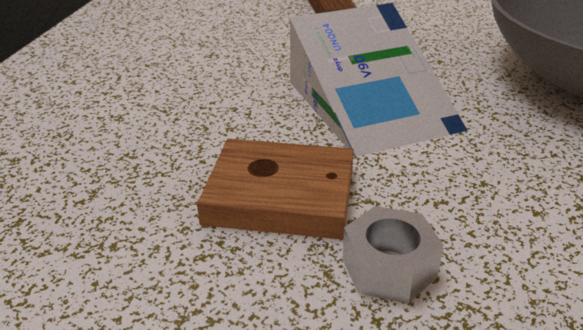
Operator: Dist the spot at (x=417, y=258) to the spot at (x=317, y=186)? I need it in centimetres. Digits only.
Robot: 6.0
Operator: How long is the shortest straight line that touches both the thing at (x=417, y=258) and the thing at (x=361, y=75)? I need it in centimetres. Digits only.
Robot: 6.0
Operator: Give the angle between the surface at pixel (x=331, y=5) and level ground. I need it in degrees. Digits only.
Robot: 0
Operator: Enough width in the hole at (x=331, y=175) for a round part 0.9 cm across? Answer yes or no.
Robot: no
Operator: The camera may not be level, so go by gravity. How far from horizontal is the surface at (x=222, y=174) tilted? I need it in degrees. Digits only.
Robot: 0
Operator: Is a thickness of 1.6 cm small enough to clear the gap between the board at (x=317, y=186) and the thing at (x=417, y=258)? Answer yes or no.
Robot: no
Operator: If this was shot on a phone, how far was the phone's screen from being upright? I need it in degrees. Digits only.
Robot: 35
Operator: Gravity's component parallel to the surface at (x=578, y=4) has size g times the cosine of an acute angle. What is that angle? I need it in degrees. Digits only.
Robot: 41
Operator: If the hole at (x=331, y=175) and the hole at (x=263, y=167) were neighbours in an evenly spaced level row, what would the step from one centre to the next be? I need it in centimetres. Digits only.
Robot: 3.1
